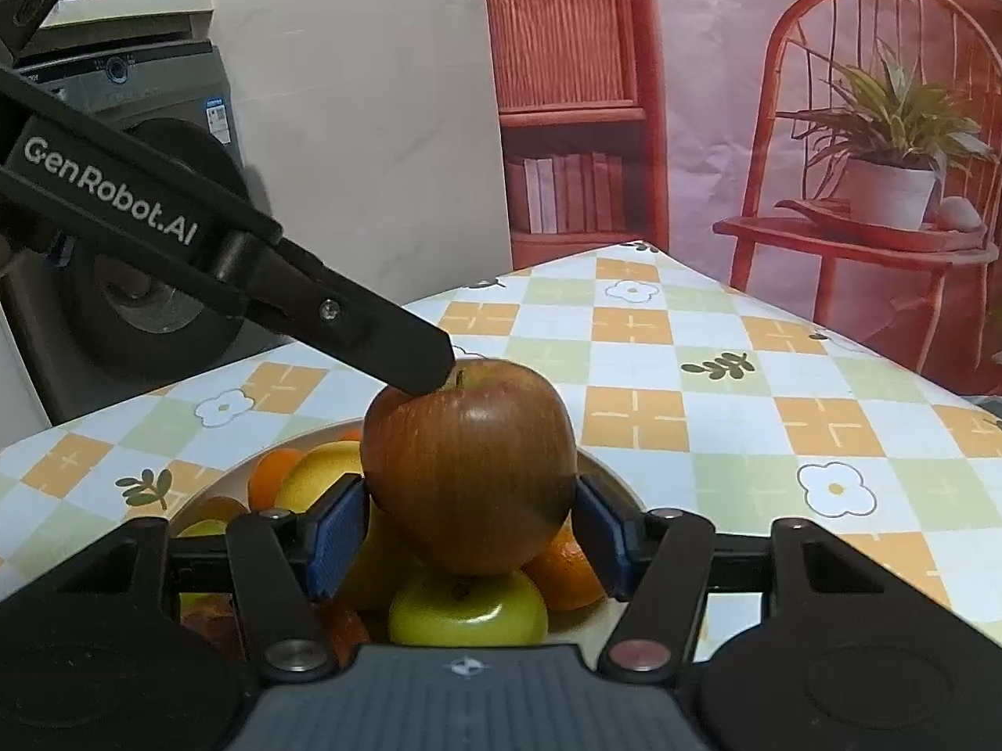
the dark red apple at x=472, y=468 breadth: 49 mm
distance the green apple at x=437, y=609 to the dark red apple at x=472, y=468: 47 mm
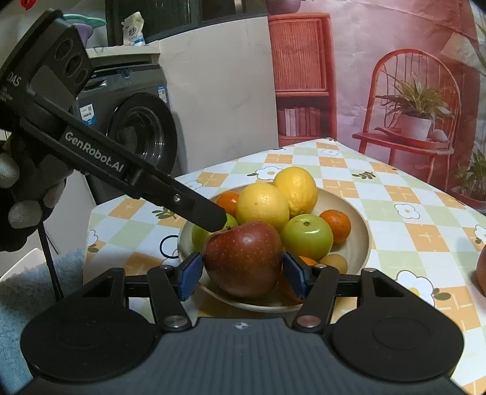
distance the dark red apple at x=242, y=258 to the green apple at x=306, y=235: 81 mm
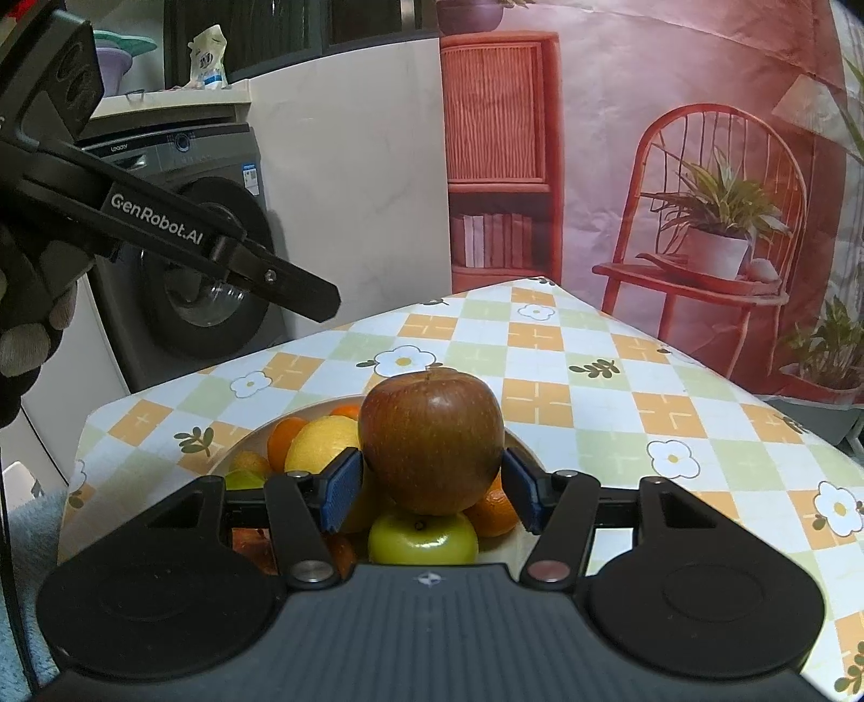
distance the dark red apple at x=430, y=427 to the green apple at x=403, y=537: 54 mm
